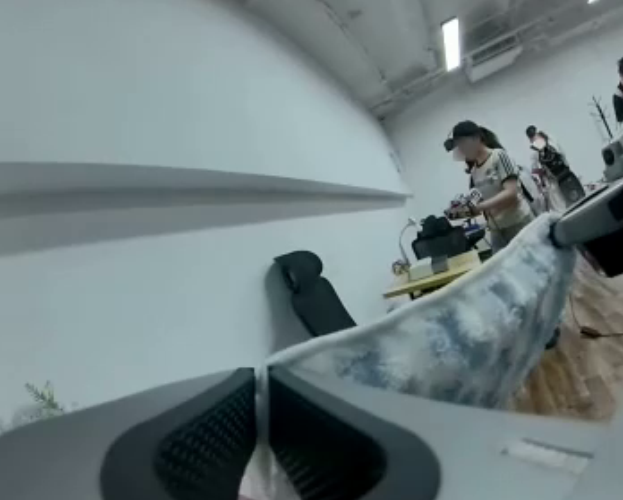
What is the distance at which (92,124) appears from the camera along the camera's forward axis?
0.475 meters

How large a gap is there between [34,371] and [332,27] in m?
3.358

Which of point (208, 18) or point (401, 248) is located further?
point (401, 248)

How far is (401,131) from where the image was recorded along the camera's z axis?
4760mm

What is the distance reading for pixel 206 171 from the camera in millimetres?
788

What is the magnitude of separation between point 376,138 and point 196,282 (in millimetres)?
3640

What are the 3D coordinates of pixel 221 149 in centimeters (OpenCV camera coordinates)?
(-30.4, -34.9, 85.6)

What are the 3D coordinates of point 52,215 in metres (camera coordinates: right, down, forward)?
(-0.630, -0.079, 0.475)

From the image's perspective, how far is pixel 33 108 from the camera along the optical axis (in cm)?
35.1

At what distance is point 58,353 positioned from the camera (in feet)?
1.366

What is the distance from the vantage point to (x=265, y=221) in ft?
3.985

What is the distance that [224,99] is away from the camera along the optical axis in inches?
38.24

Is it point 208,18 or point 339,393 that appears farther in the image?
point 208,18

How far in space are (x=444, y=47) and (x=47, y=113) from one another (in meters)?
4.060

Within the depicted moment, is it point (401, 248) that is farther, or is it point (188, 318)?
point (401, 248)

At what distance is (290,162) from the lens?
1254mm

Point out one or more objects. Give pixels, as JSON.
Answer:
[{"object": "towel", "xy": [491, 325]}]

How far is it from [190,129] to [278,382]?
34.34 inches
